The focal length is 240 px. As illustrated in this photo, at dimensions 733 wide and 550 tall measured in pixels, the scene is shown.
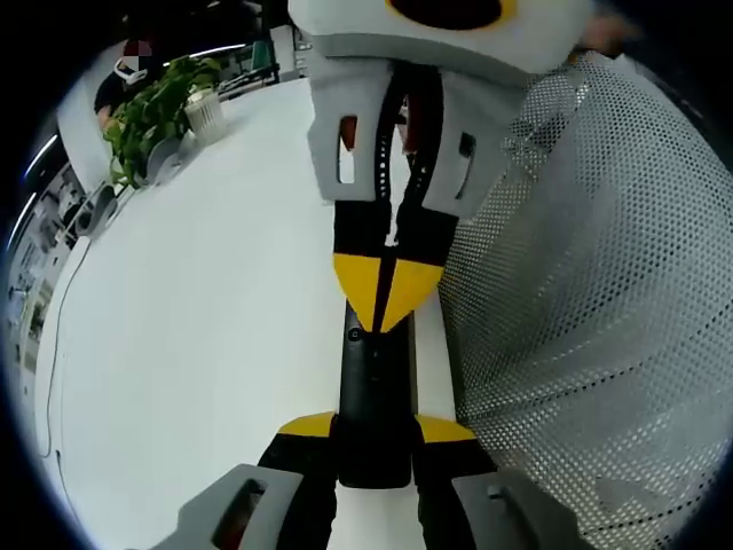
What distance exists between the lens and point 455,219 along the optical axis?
0.09 metres

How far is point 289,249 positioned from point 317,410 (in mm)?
130

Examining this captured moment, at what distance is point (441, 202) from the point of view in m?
0.09

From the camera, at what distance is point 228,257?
7.45 inches

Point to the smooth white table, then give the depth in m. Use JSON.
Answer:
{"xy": [206, 298], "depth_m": 0.168}

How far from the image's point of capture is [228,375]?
137 mm

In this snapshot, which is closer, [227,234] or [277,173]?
[227,234]

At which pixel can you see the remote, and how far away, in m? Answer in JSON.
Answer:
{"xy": [373, 389], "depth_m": 0.126}

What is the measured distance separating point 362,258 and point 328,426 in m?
0.07

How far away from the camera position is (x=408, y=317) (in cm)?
15.1

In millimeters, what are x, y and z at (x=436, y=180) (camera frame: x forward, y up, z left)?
(84, 44, -22)

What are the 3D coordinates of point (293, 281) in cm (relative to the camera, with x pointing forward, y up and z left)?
(17.5, 1.0, 6.4)

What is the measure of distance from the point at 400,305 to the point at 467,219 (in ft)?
0.17

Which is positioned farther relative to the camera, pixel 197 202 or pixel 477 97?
pixel 197 202

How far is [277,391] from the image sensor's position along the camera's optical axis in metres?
0.13

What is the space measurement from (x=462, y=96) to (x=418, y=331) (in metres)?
0.13

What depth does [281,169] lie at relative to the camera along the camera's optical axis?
10.40 inches

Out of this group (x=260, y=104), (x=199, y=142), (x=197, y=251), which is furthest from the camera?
(x=260, y=104)

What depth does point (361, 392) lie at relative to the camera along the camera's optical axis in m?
0.13
